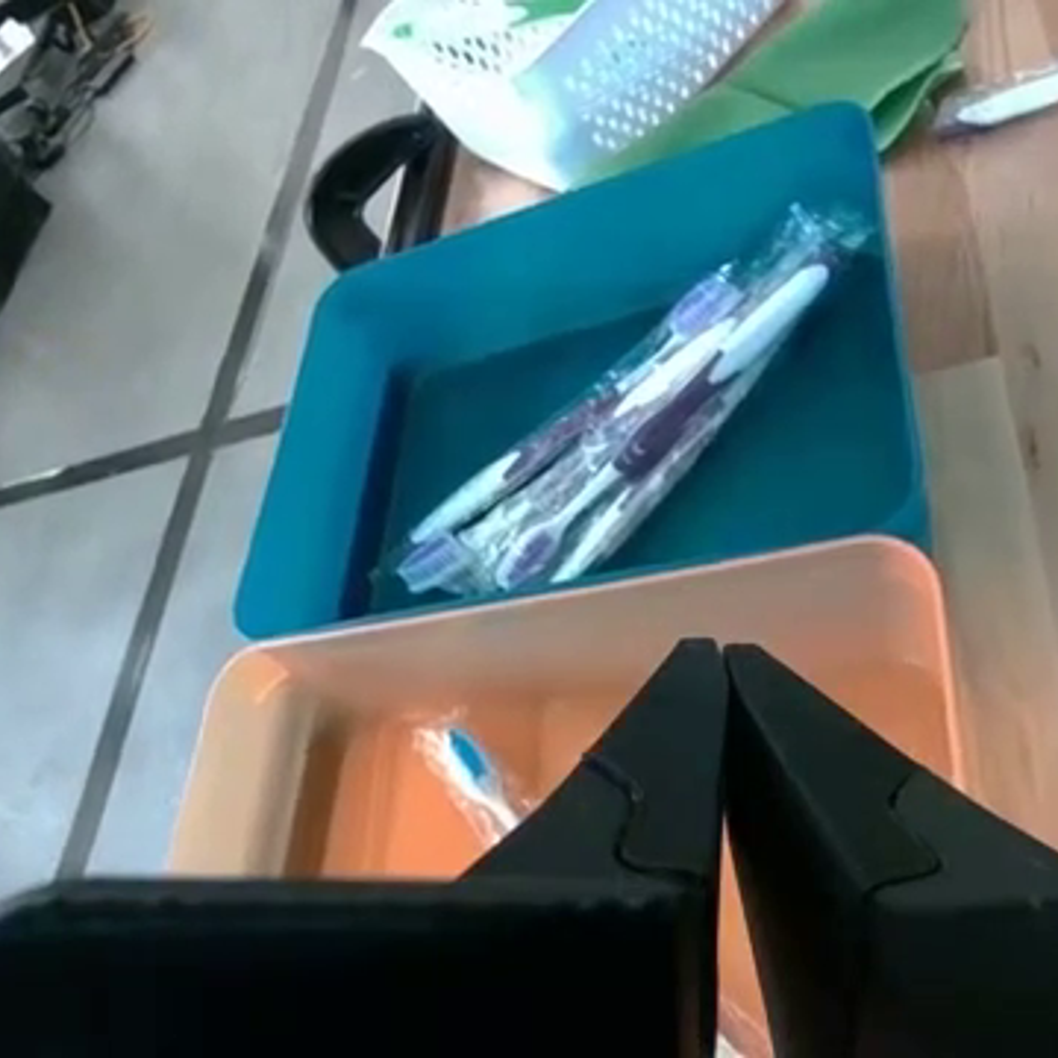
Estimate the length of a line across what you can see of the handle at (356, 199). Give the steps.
Real span ≈ 9.4 cm
Opposite edges: (325, 256), (404, 114)
Span in the image = √((404 - 325)² + (256 - 114)²) = 162 px
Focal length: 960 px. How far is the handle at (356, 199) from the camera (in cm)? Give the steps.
Depth = focal length · real span / span in the image = 960 · 9.4 / 162 = 55.7 cm
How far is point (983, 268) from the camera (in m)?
0.368
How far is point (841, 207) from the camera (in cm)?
37.3
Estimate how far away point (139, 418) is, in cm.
242.7
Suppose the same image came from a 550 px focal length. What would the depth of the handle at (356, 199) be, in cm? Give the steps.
Depth = focal length · real span / span in the image = 550 · 9.4 / 162 = 31.9 cm
